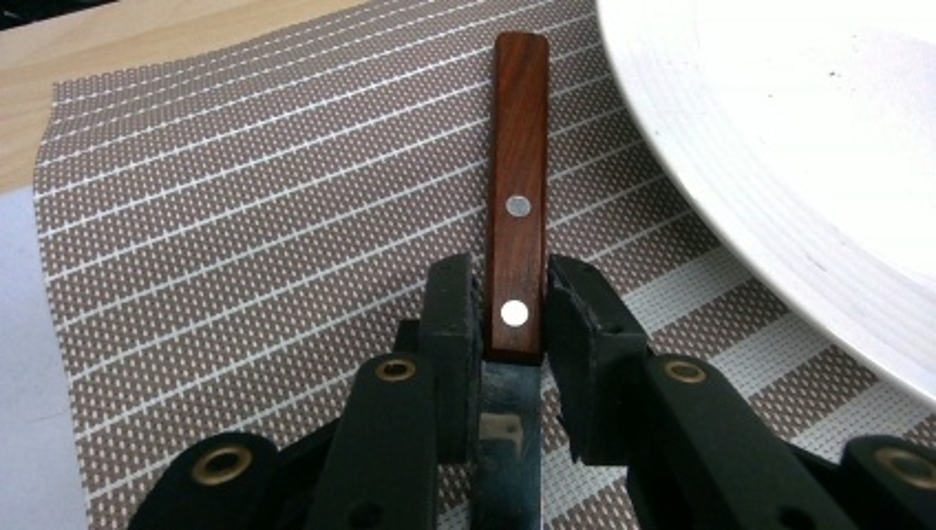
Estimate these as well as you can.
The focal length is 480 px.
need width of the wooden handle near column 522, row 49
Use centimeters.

approximately 1.1 centimeters

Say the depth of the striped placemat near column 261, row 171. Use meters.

approximately 0.127 meters

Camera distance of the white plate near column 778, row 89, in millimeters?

approximately 138 millimeters

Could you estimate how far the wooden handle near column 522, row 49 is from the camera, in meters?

approximately 0.129 meters

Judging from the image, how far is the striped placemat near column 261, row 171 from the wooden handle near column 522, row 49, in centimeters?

approximately 7.7 centimeters

